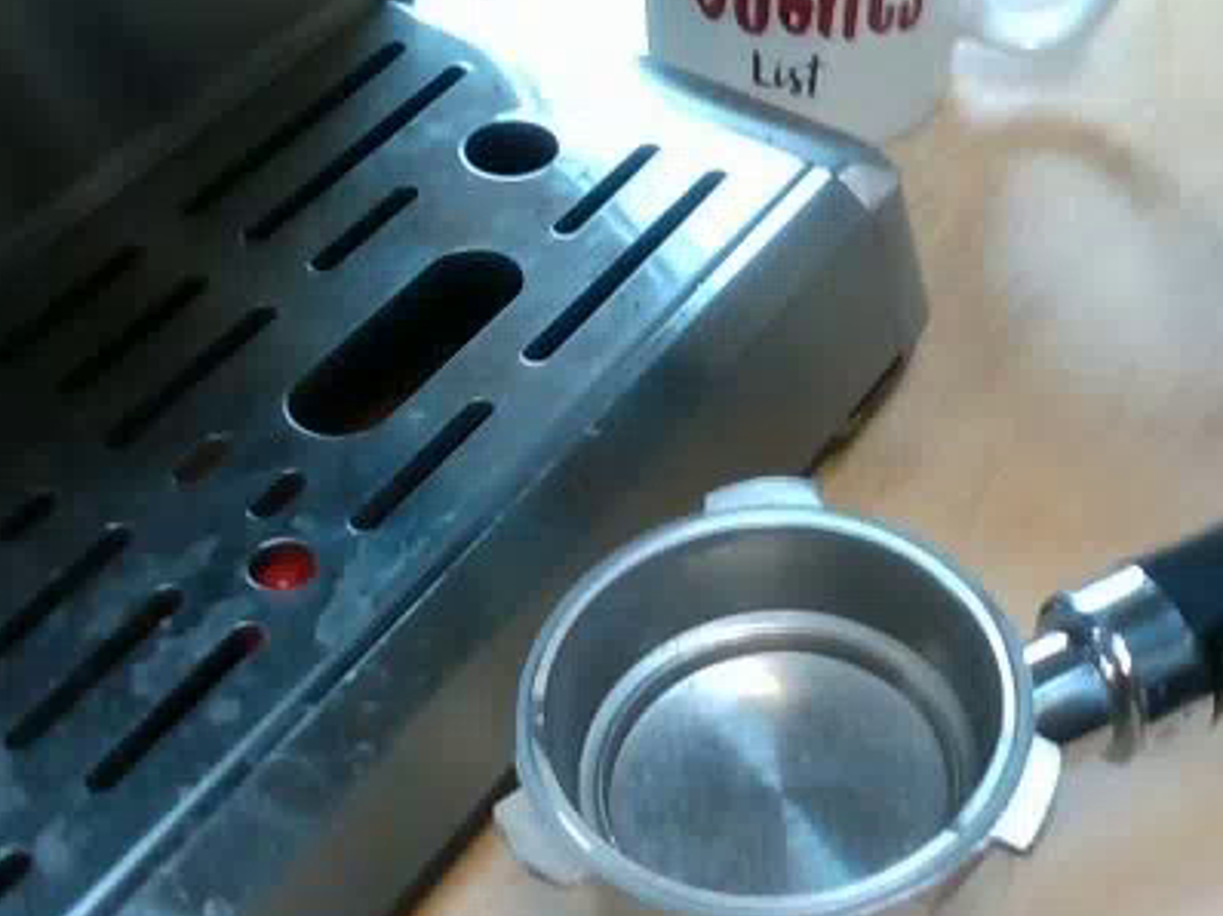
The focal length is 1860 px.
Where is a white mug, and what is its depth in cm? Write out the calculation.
Location: (825, 10)
Endpoints: (646, 21), (1098, 21)
Span in the image = 1098 − 646 = 452 px
True span ≈ 11.5 cm
Depth = focal length × true span ÷ span in the image = 1860 × 11.5 ÷ 452 = 47.3 cm
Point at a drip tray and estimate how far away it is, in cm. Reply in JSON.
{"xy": [232, 493], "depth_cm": 31.1}
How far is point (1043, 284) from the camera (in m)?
0.445
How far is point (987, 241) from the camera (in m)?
0.454
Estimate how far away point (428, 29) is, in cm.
39.8
